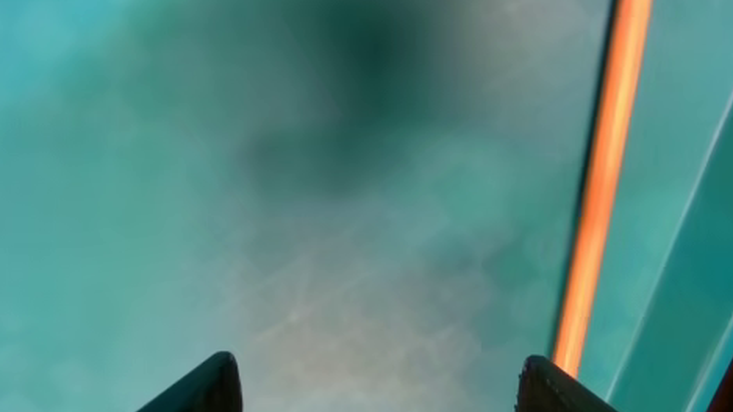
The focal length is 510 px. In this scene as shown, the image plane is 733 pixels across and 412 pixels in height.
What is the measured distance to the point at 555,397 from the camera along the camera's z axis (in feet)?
0.251

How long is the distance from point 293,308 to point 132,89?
0.223 feet

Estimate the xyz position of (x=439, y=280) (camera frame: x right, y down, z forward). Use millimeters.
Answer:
(19, 19, 131)

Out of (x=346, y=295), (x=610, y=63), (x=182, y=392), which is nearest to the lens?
(x=182, y=392)

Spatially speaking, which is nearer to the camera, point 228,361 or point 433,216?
point 228,361

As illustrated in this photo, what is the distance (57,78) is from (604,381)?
0.523ft

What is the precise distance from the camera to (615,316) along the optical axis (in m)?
0.129

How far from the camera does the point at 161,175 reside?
0.420 feet

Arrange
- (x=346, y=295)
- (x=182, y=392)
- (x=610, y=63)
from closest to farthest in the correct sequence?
(x=182, y=392), (x=610, y=63), (x=346, y=295)

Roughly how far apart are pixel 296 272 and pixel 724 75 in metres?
0.111

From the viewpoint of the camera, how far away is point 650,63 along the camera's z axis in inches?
4.35

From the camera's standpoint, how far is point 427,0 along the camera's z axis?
0.364ft

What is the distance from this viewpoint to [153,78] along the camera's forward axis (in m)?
0.121

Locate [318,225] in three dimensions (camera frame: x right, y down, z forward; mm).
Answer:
(-12, 5, 129)

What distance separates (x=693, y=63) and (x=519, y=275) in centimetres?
6.3

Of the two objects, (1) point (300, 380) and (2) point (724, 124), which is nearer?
(2) point (724, 124)

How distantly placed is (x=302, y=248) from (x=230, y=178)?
2.5 centimetres

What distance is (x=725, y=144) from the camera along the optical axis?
0.113 meters

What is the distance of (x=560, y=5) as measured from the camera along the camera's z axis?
10.8 cm

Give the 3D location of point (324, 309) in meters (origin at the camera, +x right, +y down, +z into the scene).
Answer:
(-0.011, 0.028, 0.136)

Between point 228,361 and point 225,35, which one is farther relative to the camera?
point 225,35

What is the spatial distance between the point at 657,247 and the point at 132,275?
5.34 inches

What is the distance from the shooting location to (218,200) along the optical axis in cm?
12.9
